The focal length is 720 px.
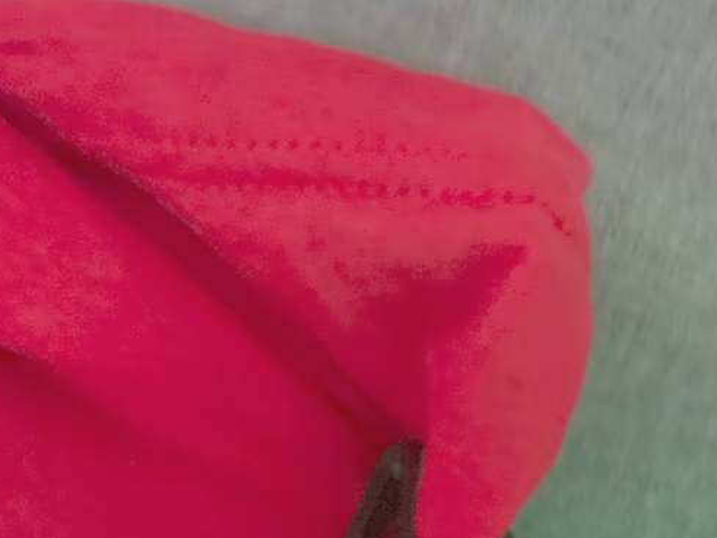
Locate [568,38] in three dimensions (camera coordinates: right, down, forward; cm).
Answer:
(3.6, -3.9, 12.6)

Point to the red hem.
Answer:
(364, 179)

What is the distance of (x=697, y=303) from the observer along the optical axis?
0.385ft

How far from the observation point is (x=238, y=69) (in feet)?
0.381

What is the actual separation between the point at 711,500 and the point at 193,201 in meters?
0.095

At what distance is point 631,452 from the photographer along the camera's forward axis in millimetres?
113

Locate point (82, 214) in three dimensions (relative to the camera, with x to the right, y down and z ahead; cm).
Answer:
(-4.1, -0.8, 11.3)

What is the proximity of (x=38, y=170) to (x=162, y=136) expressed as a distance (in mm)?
20

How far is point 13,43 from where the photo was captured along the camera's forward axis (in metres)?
0.120

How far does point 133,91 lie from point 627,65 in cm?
8.2

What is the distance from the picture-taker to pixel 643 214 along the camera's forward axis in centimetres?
12.0

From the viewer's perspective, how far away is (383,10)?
12.5cm

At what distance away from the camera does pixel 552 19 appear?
0.126m

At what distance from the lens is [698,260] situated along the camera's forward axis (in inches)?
4.68

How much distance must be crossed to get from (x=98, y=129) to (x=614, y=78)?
0.085m
